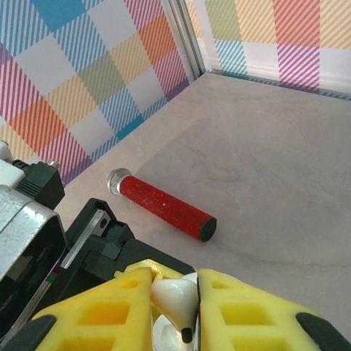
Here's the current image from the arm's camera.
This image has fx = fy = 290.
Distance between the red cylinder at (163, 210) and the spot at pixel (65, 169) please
approx. 35.0 centimetres

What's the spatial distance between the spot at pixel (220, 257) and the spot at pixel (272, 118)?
approx. 29.4 centimetres

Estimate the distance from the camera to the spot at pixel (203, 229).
approx. 39.1 centimetres

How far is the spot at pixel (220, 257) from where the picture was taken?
approx. 39.0 centimetres

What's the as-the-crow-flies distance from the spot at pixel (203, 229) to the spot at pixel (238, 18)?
approx. 45.5 centimetres

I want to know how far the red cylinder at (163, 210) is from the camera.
approx. 43.6 centimetres

